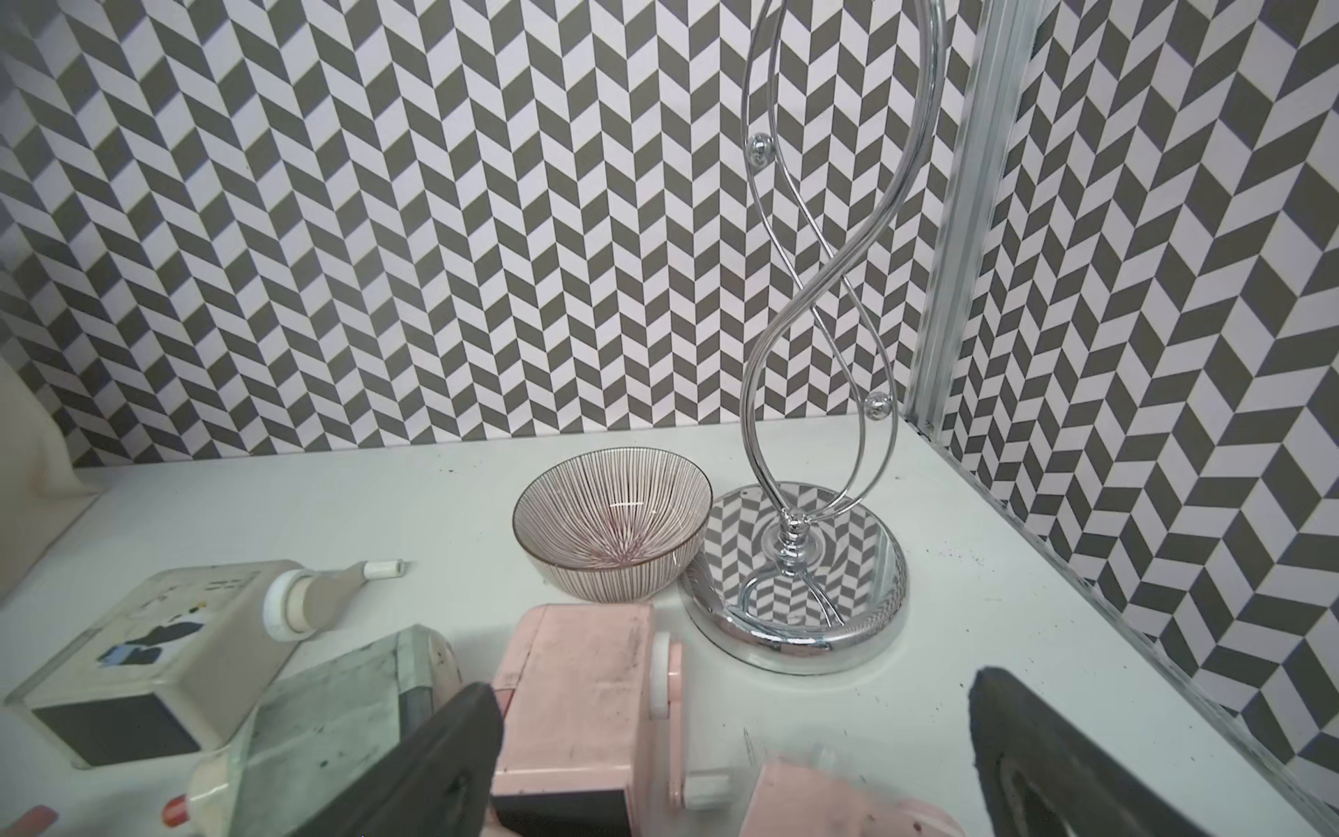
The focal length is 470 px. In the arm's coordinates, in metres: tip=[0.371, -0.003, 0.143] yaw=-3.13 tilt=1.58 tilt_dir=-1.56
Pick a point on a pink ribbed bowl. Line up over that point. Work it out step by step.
Pink ribbed bowl: pixel (611, 521)
Spot straight below the gripper: below the image
Offset right in the image ~ -0.051 m
Offset up in the image ~ 0.241 m
Image right, in the arm's axes = (cos(yaw), sin(yaw)) = (cos(-3.13), sin(-3.13)) = (-1.000, -0.012)
Image up, in the arm's axes = (-sin(yaw), cos(yaw)) = (0.012, -1.000)
Move = offset right * image right + offset up * image up = -0.051 * (-1.000, -0.012) + 0.241 * (0.012, -1.000) = (0.054, -0.240) m
Goal = tip + move = (0.371, -0.003) + (0.054, -0.240) = (0.425, -0.243) m
Length of the move = sqrt(0.054**2 + (-0.240)**2) = 0.246 m
Lined up before moving (within 0.02 m)? 0.246 >= 0.02, so no
